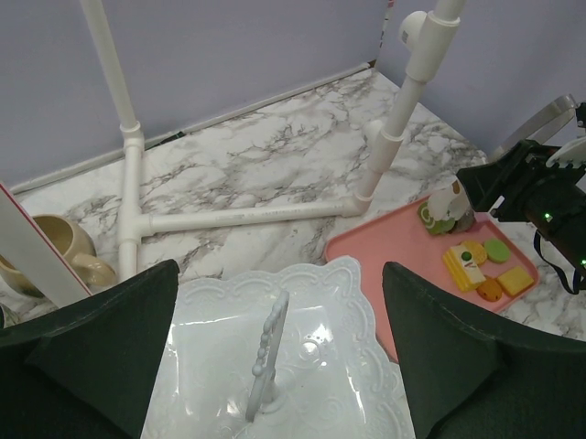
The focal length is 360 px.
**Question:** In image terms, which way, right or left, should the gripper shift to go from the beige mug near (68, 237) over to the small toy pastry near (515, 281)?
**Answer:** right

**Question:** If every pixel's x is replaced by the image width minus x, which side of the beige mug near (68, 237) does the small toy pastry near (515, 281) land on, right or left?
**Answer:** left

